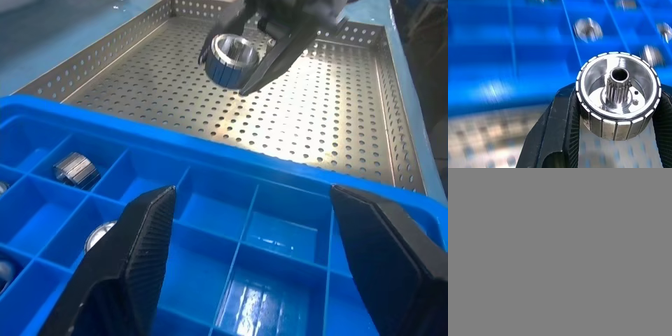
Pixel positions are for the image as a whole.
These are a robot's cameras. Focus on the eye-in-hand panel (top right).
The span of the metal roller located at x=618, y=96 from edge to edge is 0.033 m.
